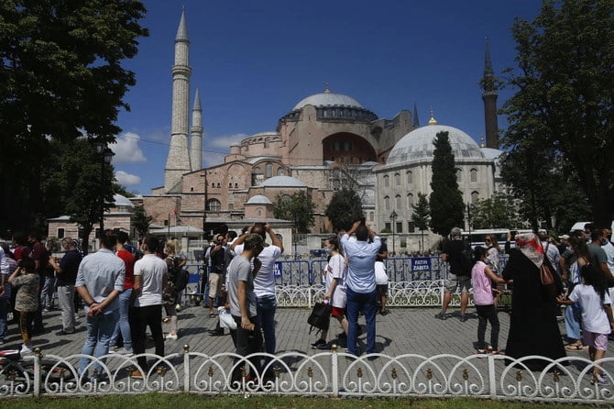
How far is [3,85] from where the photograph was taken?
11.0 metres

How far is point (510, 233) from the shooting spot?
8117 mm

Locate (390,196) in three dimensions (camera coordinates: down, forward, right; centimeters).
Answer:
(-88, 4894, 951)

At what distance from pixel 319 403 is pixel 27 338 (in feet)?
14.9

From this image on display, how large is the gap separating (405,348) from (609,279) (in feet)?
9.80

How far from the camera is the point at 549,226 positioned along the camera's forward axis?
34.0 metres

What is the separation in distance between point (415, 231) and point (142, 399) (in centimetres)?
4286

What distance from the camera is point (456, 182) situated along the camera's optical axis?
43.3 metres

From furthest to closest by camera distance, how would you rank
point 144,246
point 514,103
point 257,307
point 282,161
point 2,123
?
point 282,161, point 514,103, point 2,123, point 144,246, point 257,307

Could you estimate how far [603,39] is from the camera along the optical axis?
1661cm

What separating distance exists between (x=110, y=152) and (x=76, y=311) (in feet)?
20.6

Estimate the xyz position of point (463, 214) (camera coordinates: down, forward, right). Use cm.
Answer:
(88, 3956, 1432)

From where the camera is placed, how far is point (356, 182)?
187 feet

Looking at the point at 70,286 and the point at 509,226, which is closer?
the point at 70,286

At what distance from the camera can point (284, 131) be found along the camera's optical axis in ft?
217

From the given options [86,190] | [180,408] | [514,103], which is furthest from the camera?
[86,190]

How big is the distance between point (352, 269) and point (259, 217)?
3767 cm

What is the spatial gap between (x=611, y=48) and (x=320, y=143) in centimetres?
4595

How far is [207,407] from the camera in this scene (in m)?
4.18

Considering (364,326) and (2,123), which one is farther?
(2,123)

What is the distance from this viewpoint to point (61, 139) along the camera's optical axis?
1342cm

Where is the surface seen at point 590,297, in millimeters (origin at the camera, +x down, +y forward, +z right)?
(1079, 5008, 3291)

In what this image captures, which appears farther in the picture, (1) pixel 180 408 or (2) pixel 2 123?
(2) pixel 2 123
